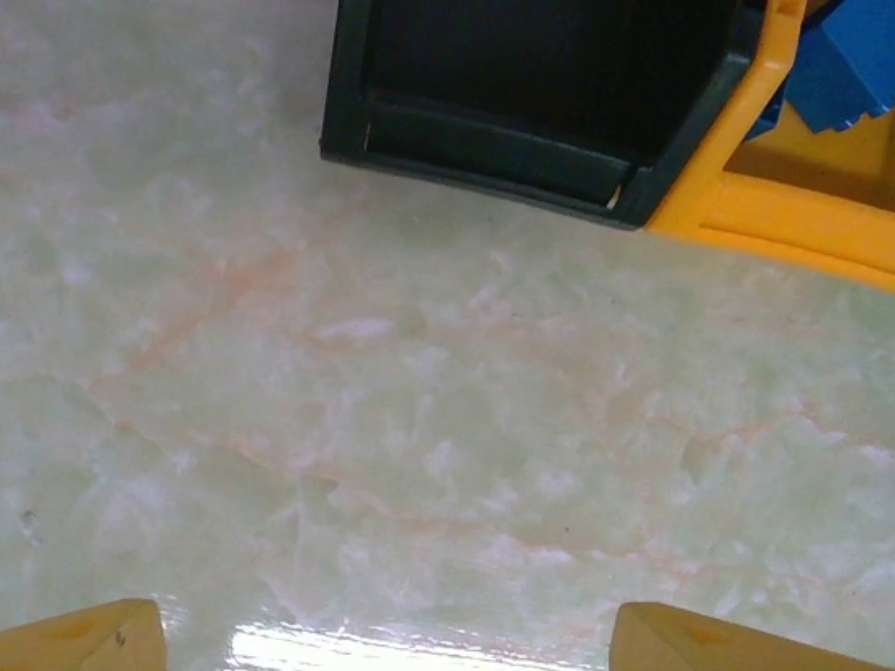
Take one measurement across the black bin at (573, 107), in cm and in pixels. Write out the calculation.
Actual size: about 12.2 cm
Edges: (326, 113), (717, 113)
Apparent size = 717 - 326 = 391 px
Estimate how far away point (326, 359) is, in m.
0.254
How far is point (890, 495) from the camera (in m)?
0.282
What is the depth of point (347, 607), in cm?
26.0
